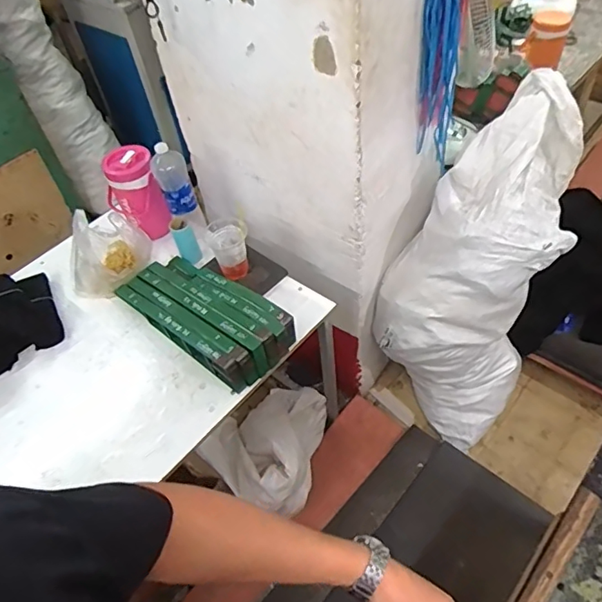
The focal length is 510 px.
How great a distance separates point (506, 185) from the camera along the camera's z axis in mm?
1225

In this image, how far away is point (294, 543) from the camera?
0.507 meters

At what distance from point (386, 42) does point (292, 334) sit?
25.27 inches

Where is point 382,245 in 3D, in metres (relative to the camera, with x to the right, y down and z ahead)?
(0.238, -0.163, 1.473)

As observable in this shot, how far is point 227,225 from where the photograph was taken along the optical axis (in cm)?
130.6

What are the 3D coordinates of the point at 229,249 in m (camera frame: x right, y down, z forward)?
(-0.182, -0.131, 1.290)

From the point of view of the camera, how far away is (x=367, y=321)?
1.612 metres

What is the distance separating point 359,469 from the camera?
1.644 metres

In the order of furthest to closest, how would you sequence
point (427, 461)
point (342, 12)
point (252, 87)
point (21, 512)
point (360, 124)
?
point (427, 461) → point (252, 87) → point (360, 124) → point (342, 12) → point (21, 512)

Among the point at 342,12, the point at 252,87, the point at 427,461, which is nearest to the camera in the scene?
the point at 342,12

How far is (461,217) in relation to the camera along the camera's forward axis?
1.280 metres

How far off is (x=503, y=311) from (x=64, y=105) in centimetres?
210.7

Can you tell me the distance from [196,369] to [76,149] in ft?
5.757

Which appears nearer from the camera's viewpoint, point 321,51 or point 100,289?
point 321,51

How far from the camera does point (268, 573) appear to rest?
498 millimetres

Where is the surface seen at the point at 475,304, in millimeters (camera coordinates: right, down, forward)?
(464, 9, 1344)

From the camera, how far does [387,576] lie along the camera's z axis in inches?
20.31

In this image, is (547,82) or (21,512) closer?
(21,512)

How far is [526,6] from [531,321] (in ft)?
4.429

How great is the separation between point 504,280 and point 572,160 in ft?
1.303

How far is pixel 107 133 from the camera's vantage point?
248.6 cm

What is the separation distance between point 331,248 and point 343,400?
755mm

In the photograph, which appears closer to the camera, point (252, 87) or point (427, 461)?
point (252, 87)
